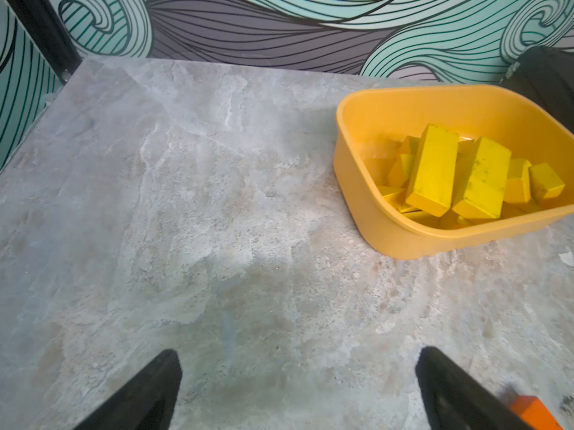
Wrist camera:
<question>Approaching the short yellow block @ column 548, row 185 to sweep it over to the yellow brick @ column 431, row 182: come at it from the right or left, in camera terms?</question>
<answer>right</answer>
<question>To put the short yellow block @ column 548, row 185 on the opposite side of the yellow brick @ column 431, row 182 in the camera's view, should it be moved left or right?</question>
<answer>left</answer>
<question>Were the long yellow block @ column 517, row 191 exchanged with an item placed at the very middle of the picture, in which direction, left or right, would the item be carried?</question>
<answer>right</answer>
